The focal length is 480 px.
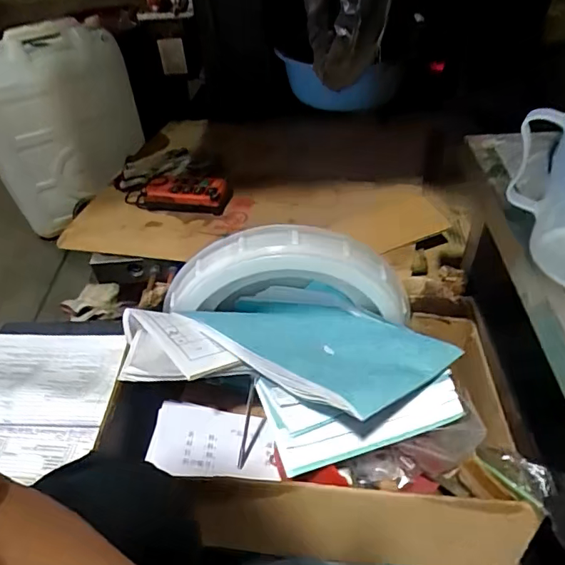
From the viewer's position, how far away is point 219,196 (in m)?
0.930

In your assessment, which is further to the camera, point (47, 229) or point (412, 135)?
point (47, 229)

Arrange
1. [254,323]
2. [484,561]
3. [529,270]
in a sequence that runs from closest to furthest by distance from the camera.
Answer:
[529,270] < [484,561] < [254,323]

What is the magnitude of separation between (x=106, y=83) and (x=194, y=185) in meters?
0.418

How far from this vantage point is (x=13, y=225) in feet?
4.870

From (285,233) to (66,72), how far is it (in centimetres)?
80.7

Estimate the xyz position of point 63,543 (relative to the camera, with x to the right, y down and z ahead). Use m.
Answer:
(-0.122, 0.146, 0.268)

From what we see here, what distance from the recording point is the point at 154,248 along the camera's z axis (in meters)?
0.884

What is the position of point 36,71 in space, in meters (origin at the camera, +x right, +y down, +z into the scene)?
(-0.546, -0.467, 1.064)

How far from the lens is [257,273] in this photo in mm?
594

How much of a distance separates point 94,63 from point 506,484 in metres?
1.151

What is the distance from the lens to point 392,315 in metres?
0.638

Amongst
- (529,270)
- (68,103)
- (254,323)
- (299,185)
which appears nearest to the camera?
(529,270)

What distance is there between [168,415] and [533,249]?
451 millimetres

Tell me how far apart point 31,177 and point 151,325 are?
668 millimetres

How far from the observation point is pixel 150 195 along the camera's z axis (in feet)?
3.109

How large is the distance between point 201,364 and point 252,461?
16.0 cm

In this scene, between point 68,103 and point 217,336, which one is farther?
point 68,103

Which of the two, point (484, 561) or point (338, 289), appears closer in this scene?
point (484, 561)

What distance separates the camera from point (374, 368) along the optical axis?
19.78 inches

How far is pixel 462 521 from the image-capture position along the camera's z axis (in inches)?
17.45

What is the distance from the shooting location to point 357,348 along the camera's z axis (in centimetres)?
54.1

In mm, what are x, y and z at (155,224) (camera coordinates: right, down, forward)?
(-246, -112, 927)
